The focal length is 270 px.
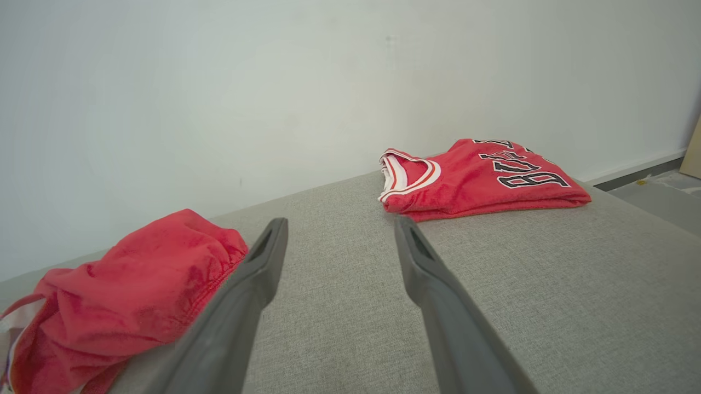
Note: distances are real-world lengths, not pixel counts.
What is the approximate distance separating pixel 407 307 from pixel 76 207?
741mm

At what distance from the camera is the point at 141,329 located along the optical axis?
0.19 meters

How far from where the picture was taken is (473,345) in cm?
6.3

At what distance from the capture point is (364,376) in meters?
0.18

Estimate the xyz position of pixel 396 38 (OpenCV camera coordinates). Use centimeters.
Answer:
(8.9, -35.2, 52.4)

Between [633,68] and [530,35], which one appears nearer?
[530,35]

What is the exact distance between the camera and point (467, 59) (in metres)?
0.56

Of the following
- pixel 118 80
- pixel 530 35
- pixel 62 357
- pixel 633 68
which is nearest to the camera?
pixel 62 357

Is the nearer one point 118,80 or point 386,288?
point 386,288

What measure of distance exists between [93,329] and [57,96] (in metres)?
0.56

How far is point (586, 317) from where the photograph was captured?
0.18 meters

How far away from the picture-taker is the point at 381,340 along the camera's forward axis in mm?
194

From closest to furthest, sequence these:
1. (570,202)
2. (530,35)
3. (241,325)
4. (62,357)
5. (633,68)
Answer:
(241,325) → (62,357) → (570,202) → (530,35) → (633,68)

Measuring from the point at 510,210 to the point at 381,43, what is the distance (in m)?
0.42

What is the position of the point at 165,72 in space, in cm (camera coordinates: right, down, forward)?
(-34.4, -26.9, 48.8)

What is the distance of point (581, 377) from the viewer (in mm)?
153

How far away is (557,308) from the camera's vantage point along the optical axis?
0.620ft

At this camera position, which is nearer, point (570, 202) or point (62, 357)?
point (62, 357)

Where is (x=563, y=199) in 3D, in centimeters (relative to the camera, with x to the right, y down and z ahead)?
(22.4, -1.9, 27.9)

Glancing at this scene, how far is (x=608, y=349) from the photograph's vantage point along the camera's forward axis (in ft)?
0.53

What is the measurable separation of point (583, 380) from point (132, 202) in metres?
0.76

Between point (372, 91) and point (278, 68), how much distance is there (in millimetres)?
191

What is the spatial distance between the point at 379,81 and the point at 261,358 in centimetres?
53.8
